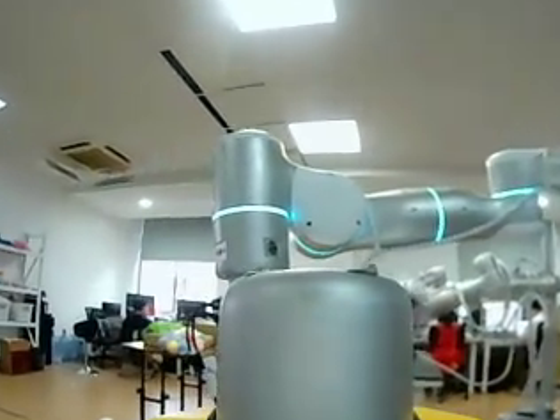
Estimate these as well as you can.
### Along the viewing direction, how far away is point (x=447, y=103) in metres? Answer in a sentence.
The photo places point (x=447, y=103) at a depth of 2.74 m.

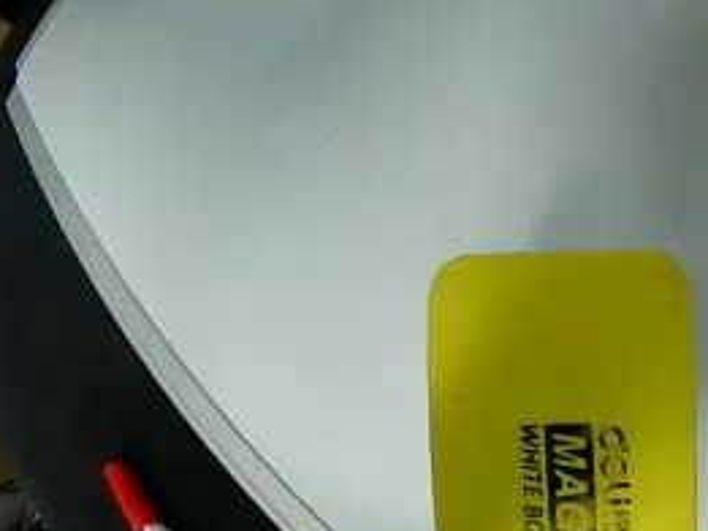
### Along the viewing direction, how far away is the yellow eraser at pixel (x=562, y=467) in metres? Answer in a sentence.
The photo places the yellow eraser at pixel (x=562, y=467) at a depth of 0.08 m.

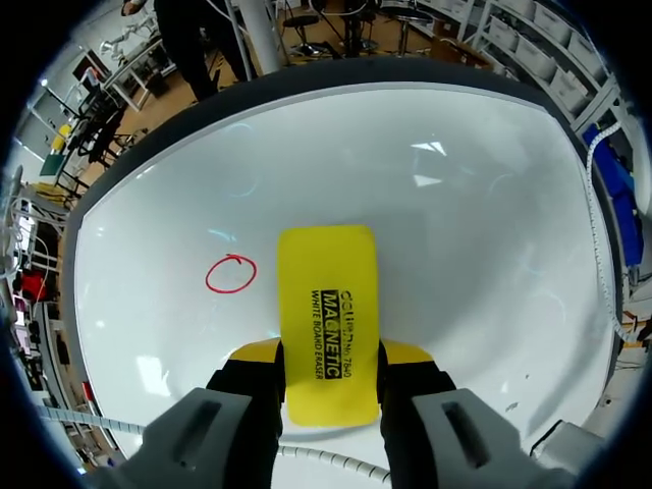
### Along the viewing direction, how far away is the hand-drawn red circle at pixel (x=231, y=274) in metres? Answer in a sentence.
The photo places the hand-drawn red circle at pixel (x=231, y=274) at a depth of 0.14 m.

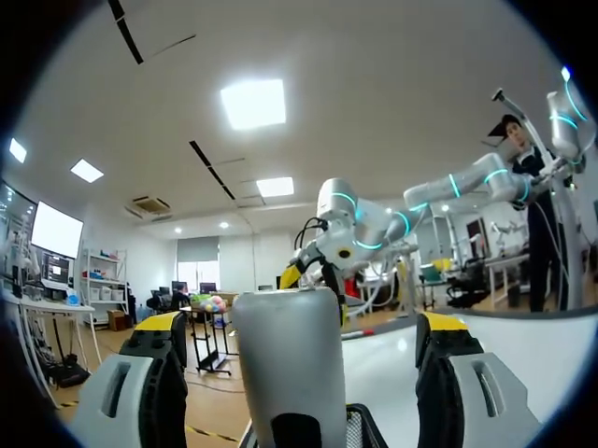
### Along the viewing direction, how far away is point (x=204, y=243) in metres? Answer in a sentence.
The photo places point (x=204, y=243) at a depth of 4.85 m.

